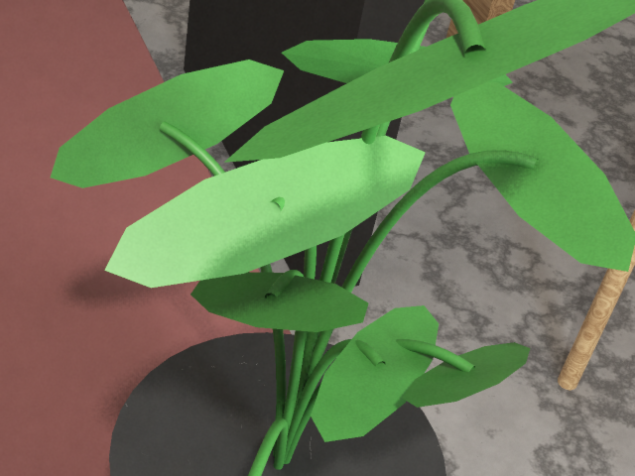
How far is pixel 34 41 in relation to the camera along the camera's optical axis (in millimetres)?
880

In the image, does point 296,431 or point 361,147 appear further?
point 296,431

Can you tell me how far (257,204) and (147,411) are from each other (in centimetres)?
19.2

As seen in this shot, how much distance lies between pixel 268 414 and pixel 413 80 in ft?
0.97

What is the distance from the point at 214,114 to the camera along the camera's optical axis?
38.8cm

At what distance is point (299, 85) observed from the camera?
58.06 inches

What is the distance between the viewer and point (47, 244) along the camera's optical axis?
27.95 inches

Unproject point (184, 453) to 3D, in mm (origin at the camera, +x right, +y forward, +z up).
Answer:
(-55, 450, -88)

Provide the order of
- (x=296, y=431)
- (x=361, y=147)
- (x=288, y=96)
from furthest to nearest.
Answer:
(x=288, y=96)
(x=296, y=431)
(x=361, y=147)

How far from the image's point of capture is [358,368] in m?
0.36

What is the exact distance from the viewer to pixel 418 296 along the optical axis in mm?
1616

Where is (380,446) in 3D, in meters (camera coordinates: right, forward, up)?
(0.027, 0.469, -0.089)

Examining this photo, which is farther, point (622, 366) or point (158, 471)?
point (622, 366)

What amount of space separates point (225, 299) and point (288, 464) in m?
0.14

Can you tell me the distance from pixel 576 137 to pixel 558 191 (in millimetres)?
1738

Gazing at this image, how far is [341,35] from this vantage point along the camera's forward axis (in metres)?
1.33

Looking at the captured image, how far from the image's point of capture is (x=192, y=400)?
472 mm

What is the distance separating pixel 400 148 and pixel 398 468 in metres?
0.19

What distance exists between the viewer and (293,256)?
1.59 meters

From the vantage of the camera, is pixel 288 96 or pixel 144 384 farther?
pixel 288 96

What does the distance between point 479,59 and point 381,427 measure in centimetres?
30.4

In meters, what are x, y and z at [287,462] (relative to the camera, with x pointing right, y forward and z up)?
(-0.012, 0.454, -0.093)

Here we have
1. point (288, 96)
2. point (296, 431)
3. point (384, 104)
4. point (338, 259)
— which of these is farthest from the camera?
point (288, 96)
